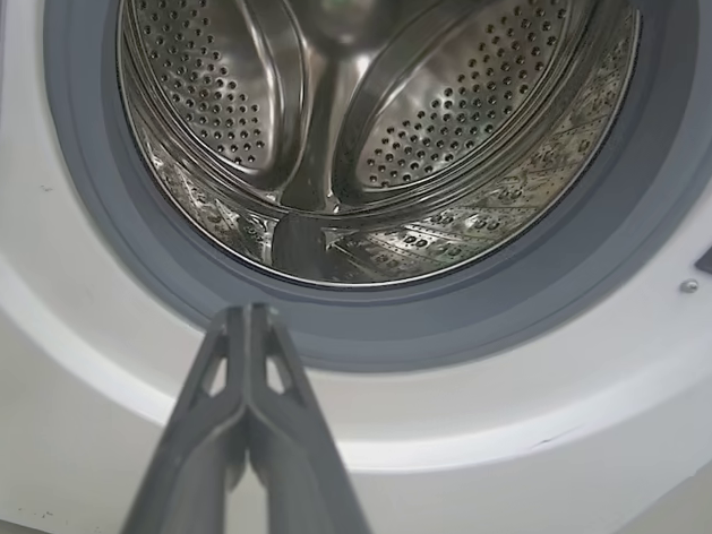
### Give me the range from the camera to the surface at [229, 128]. Give it in centimeters.
67.5

### How far back from the lens is the surface at [401, 69] in centimeters?
65.1

### Which is closest to the camera between the surface at [156, 25] and the surface at [428, 155]?
surface at [156, 25]

### What's the z-distance of the surface at [80, 477] from the camera in centimeters?
41.7

### The surface at [172, 88] nearer to the lens than the surface at [94, 369]?
No.

### what is distance between the surface at [229, 128] and the surface at [156, 25]
Give it in centimeters.
14.0

